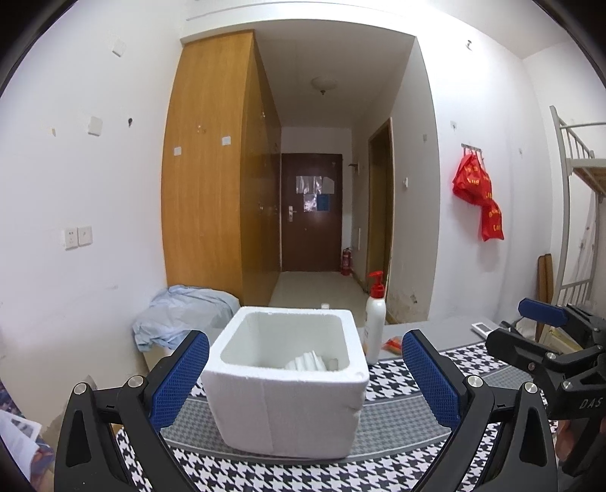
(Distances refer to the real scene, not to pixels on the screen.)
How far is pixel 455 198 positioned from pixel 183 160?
5.971ft

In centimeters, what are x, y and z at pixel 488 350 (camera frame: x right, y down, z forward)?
(11.7, 5.6, 10.7)

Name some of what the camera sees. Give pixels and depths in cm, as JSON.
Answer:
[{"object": "white foam box", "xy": [288, 382], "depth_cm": 20.2}, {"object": "houndstooth cloth", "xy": [394, 432], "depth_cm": 27.1}]

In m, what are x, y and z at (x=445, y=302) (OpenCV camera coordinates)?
(0.988, 0.278, 1.416)

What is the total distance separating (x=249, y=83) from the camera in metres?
1.268

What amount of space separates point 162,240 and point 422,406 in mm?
1674

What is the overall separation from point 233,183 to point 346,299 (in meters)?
2.013

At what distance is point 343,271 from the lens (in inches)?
152.41

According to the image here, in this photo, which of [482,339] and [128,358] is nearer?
[482,339]

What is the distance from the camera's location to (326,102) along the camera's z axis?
2567 millimetres

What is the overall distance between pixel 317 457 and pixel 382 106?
2.806 metres

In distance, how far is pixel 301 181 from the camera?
374.5 cm

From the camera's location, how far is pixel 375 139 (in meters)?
2.394

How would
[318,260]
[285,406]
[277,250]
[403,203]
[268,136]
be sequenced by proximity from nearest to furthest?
[285,406], [403,203], [268,136], [277,250], [318,260]

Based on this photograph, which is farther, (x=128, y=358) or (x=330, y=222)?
(x=330, y=222)

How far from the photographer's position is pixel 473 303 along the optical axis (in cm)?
142.1

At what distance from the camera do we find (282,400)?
8.17 inches

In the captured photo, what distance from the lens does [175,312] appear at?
118.7cm
